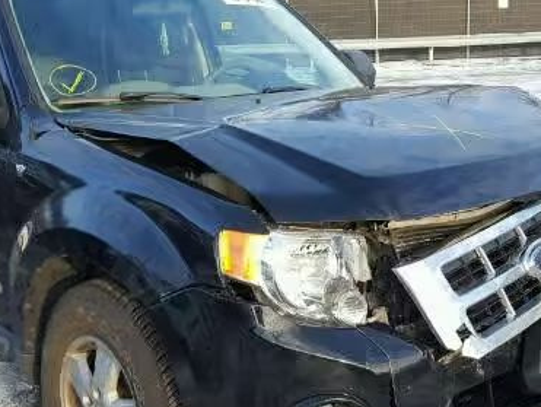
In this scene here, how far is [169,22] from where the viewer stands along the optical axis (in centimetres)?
389

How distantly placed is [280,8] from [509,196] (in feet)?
7.26

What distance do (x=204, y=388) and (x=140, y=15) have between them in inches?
74.4

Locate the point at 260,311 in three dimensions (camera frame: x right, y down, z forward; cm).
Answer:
(-3, 28, 243)

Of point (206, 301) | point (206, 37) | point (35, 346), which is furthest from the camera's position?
point (206, 37)

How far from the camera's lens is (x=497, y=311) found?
265 centimetres

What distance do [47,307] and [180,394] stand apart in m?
0.75

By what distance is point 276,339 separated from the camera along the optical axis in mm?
2398

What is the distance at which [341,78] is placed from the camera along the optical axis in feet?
13.7

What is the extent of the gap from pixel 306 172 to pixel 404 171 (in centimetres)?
27

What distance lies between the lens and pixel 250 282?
245 cm

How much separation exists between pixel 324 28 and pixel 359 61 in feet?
61.0

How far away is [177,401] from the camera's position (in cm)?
256

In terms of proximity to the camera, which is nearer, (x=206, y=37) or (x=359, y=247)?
(x=359, y=247)

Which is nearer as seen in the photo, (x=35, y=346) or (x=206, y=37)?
(x=35, y=346)

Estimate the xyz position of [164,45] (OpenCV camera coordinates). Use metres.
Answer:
(-0.43, -0.64, 3.78)

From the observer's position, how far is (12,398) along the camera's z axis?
4088 millimetres

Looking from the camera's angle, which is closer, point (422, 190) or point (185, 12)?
point (422, 190)

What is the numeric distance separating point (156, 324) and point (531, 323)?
1.06 m

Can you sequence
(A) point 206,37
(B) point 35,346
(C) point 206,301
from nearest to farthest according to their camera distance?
(C) point 206,301 < (B) point 35,346 < (A) point 206,37

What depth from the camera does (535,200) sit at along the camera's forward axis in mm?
2812

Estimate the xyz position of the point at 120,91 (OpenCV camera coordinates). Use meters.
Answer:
(-0.56, -0.42, 3.49)

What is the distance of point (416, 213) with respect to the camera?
8.15ft
